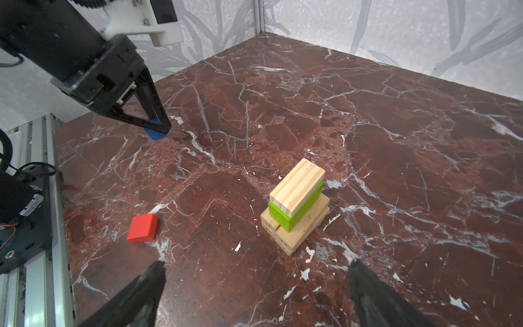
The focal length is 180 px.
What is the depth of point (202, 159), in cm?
33.0
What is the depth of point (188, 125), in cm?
39.6
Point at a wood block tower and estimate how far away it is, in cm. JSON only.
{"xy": [297, 210], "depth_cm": 18.6}
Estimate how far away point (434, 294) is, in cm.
18.3
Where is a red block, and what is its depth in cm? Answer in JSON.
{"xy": [142, 232], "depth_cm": 24.2}
